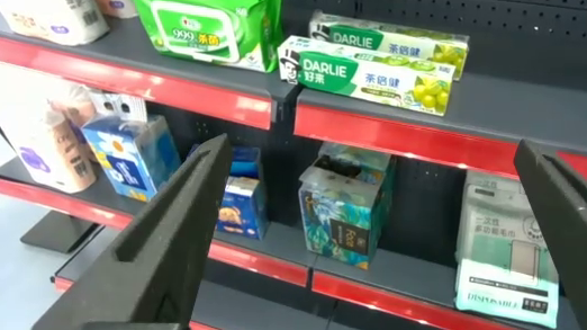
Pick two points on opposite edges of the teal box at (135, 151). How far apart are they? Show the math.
True size: about 15.0 cm
Opposite edges: (103, 168), (169, 134)
Size in pixels = sqrt((169 - 103)^2 + (168 - 134)^2) = 74 px
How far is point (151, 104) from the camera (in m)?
0.729
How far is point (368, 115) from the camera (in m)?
0.438
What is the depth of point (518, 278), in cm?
64.8
